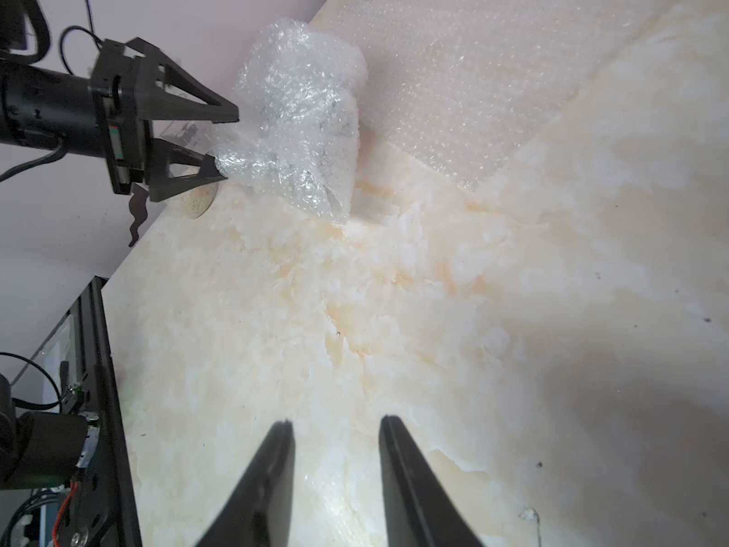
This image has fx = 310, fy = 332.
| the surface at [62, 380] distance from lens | 0.423 meters. |
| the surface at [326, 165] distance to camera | 0.255 meters. |
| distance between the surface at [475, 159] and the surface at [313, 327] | 0.188 meters. |
